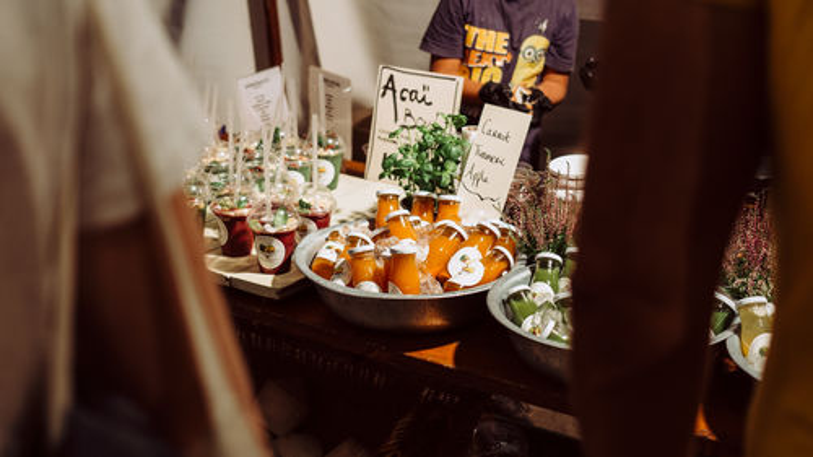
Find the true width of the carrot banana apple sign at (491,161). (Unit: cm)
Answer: Approximately 11.0 cm
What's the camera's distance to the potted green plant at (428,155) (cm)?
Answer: Approximately 225.4 cm
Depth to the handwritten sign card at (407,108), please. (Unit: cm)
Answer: Approximately 256.1 cm
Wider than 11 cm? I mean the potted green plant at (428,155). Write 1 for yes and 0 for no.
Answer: 1
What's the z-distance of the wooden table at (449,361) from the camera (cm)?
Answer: Approximately 180.8 cm
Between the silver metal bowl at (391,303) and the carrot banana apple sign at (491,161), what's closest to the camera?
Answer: The silver metal bowl
